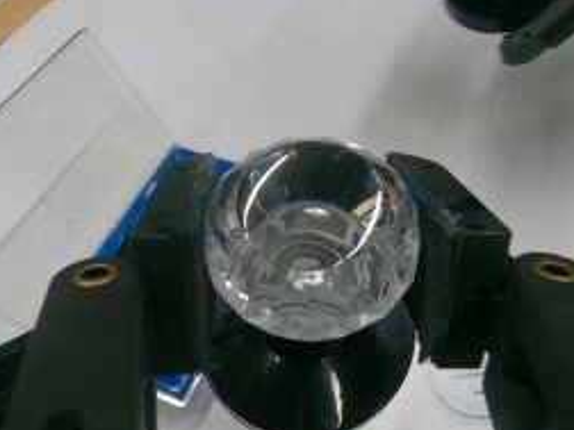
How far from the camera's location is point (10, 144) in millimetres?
231

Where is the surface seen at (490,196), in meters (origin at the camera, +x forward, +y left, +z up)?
(0.281, -0.115, 0.010)

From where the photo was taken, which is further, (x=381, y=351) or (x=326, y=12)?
(x=326, y=12)

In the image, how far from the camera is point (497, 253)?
0.079 m

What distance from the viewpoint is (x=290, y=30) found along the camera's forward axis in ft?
1.290

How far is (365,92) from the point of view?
342mm

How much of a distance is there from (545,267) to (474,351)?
0.020 metres

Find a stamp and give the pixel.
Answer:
(310, 237)

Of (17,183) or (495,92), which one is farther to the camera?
(495,92)

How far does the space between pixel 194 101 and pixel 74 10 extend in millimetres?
186

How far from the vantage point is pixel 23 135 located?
0.775ft

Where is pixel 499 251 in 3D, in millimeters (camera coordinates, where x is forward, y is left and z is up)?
(79, -34, -6)

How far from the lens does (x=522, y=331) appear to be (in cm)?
7.1

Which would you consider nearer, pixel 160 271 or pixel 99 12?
pixel 160 271

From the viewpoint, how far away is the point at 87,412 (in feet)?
0.169

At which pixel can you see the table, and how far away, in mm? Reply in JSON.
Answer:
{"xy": [340, 58], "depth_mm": 367}

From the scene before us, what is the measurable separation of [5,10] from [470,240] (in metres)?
0.546

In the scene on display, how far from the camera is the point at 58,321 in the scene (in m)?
0.065

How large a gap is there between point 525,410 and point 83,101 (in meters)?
0.255
